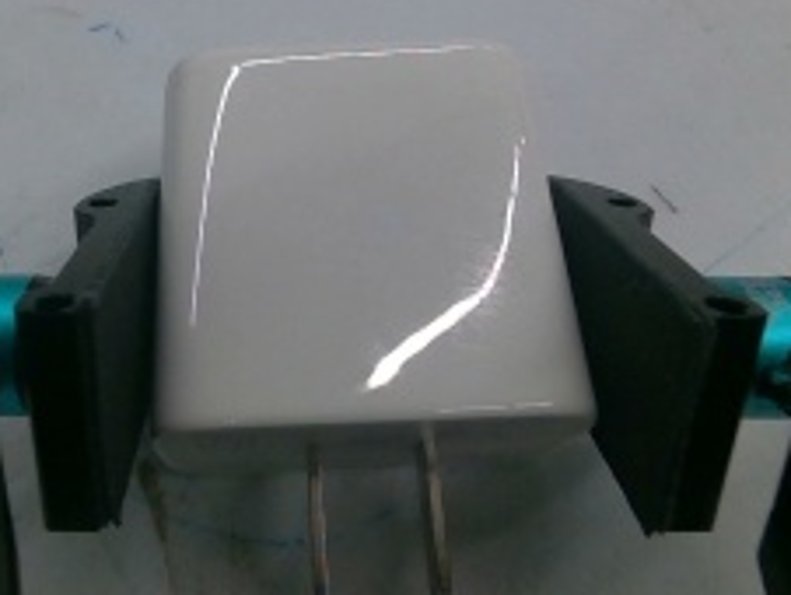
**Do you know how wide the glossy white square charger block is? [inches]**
1.7 inches.

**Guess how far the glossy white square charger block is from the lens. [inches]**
3.1 inches.

